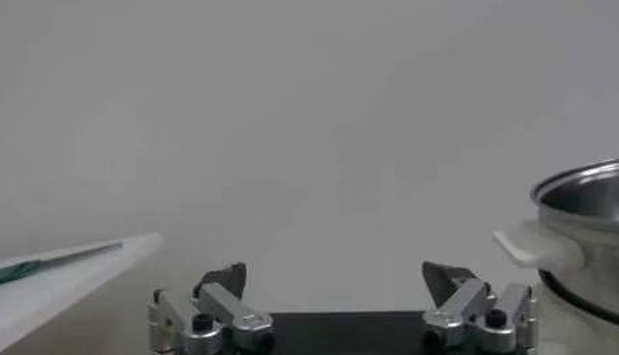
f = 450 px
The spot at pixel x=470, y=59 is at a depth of 25.0 in.
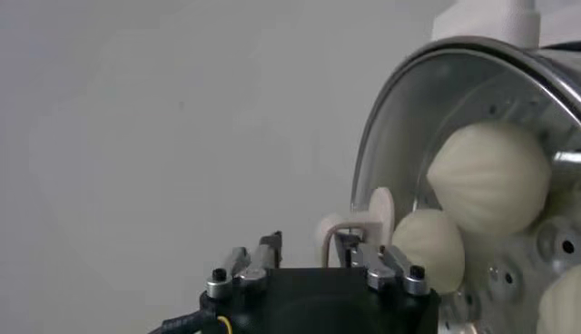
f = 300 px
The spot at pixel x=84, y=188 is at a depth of 19.2 in.
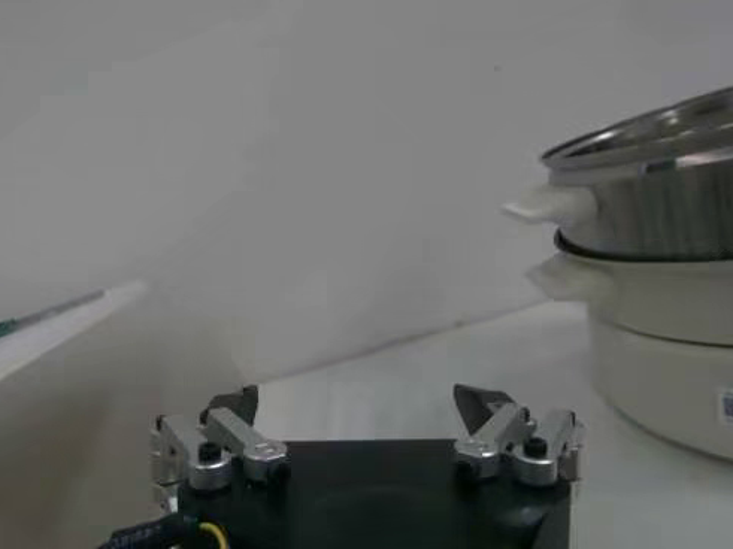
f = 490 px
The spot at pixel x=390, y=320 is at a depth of 28.2 in.
